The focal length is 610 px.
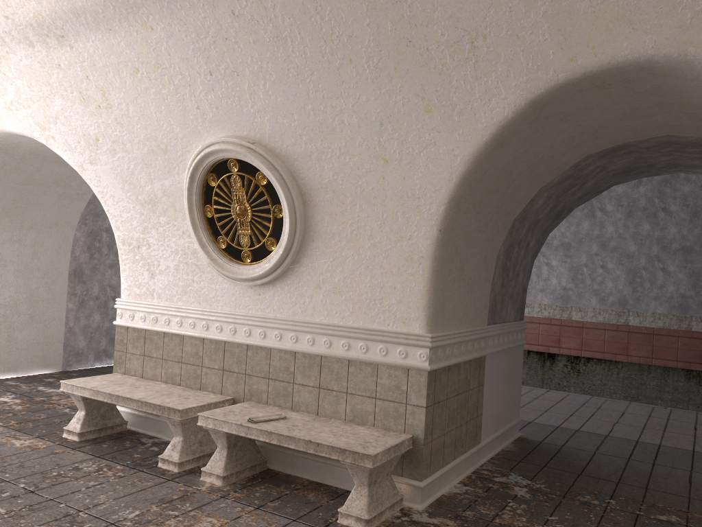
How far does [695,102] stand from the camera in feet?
12.5

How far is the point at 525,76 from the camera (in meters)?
3.52

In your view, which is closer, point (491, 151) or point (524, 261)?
point (491, 151)

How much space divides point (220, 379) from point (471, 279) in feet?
7.59

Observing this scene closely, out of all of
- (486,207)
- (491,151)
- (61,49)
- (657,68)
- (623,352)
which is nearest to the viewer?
(657,68)

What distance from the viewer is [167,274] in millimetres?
5631

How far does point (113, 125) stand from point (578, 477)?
507 cm

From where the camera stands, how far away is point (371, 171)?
4.32 m

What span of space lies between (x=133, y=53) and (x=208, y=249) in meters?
1.66

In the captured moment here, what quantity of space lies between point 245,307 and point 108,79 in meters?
2.22

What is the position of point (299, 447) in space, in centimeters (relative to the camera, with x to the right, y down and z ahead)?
(-34, 124, 410)

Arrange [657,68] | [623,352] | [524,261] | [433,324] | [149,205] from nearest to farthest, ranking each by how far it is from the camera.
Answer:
[657,68] → [433,324] → [149,205] → [524,261] → [623,352]

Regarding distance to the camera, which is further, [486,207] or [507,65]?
[486,207]

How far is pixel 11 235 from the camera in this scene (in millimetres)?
7725

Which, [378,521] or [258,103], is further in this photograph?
[258,103]

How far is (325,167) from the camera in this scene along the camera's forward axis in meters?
4.50

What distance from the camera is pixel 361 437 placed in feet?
13.7

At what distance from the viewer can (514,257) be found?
5.87m

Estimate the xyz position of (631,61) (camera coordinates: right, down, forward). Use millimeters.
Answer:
(1496, -1076, 3240)

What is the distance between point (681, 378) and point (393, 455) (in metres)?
8.71

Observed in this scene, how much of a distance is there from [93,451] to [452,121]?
393 centimetres

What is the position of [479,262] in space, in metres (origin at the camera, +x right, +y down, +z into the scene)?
(1.06, -0.01, 5.03)

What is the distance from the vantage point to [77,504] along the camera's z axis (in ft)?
13.1
